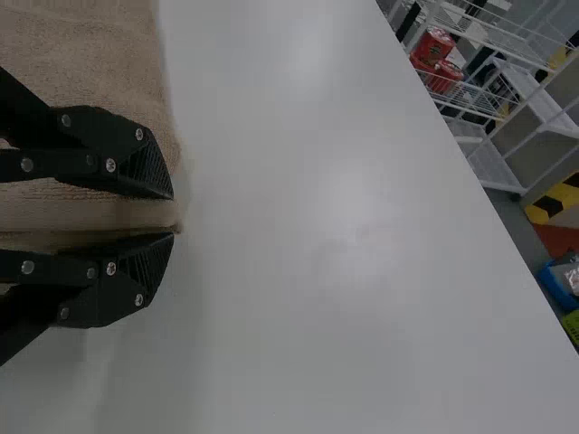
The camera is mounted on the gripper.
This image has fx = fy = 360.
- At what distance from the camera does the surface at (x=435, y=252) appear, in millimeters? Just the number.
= 289
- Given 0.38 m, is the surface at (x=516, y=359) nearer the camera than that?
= yes
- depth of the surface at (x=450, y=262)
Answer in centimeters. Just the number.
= 28.9
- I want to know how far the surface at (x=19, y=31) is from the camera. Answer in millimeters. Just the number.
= 250
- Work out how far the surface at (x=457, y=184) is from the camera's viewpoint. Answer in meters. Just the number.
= 0.359
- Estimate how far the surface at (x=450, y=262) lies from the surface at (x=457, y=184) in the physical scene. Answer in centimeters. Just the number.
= 10.6
